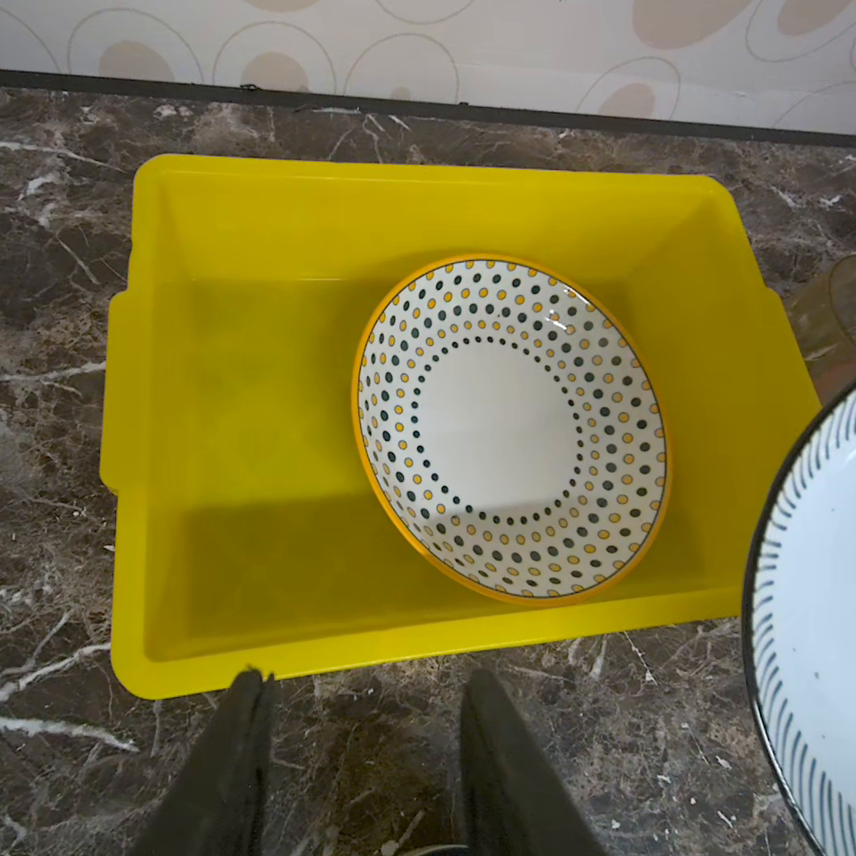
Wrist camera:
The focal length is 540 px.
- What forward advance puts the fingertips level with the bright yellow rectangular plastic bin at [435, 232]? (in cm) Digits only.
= 29.6
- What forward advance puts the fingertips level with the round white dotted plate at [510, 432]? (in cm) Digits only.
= 23.8
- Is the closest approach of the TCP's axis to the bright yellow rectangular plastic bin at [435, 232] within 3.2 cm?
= no
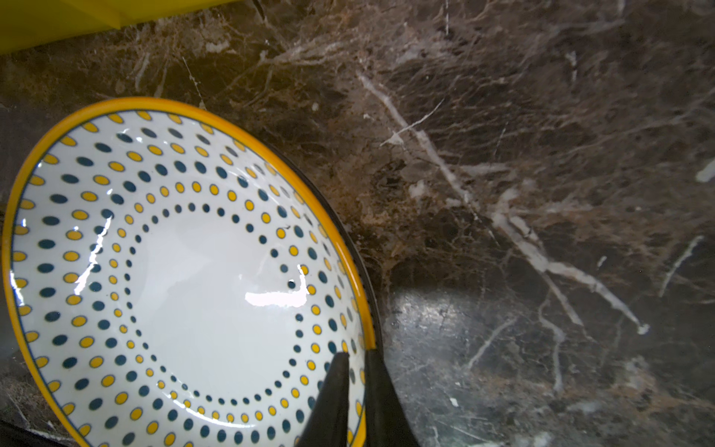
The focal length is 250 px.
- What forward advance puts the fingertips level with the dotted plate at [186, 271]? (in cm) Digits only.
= 5.6
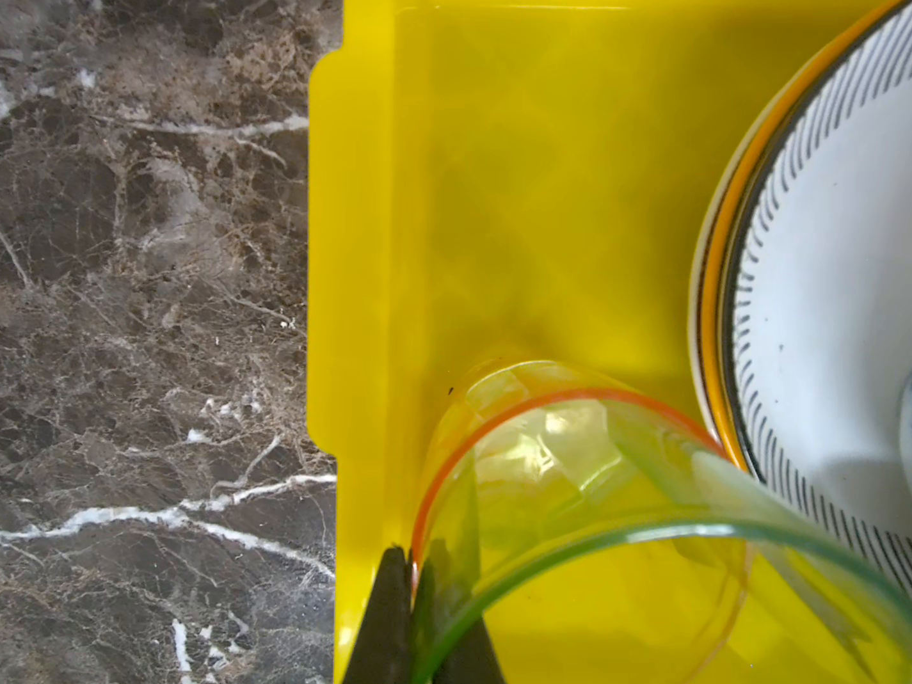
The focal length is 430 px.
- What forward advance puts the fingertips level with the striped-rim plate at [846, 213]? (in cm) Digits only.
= 9.0
